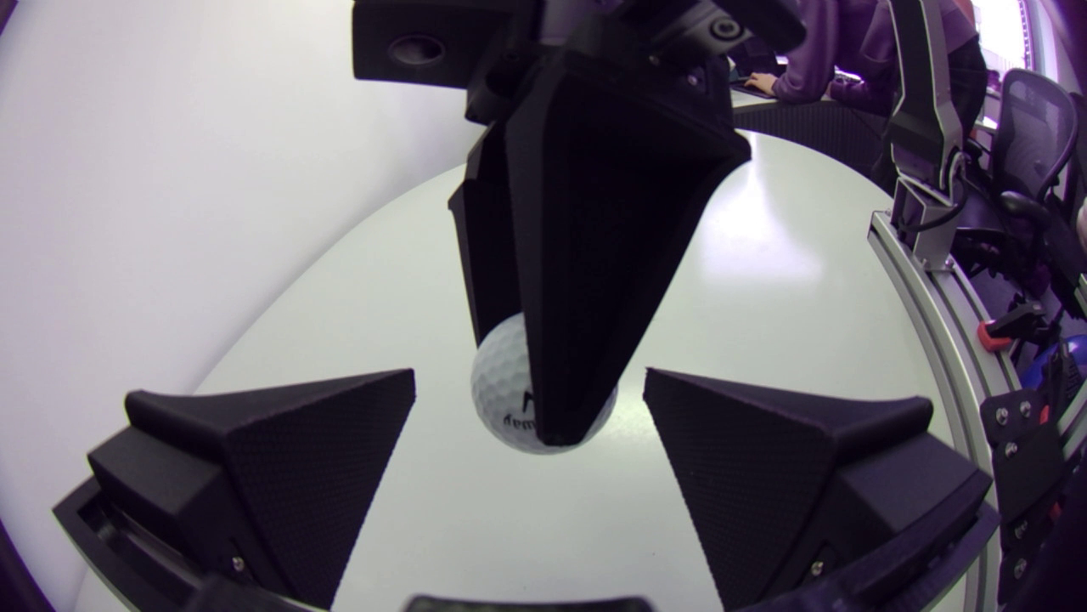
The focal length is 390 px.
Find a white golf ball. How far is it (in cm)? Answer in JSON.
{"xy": [504, 405], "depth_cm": 9.6}
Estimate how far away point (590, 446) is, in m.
0.250
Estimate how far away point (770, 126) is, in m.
0.855
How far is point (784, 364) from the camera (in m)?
0.252
